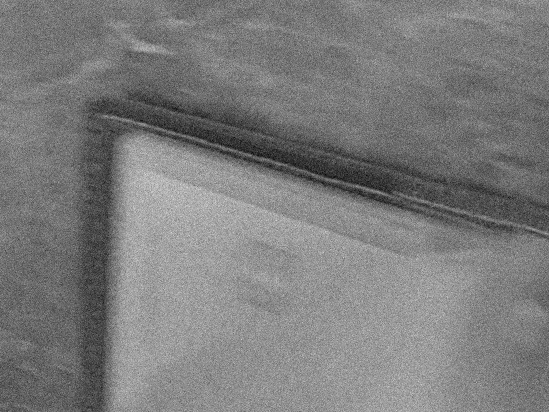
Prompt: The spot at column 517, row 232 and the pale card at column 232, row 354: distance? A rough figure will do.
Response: 52 millimetres.

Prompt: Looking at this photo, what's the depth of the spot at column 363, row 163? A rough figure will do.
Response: 112 millimetres.

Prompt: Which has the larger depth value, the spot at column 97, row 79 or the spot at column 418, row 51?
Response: The spot at column 97, row 79.

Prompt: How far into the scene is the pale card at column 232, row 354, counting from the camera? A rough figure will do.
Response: 128 millimetres.

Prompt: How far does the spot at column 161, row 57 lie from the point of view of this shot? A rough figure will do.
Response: 125 millimetres.

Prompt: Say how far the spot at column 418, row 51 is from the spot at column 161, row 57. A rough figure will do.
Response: 46 millimetres.

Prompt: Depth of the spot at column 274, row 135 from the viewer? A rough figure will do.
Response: 119 millimetres.

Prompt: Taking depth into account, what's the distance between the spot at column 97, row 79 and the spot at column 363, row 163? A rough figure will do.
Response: 55 millimetres.

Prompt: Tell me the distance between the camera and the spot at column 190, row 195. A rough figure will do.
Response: 121 millimetres.

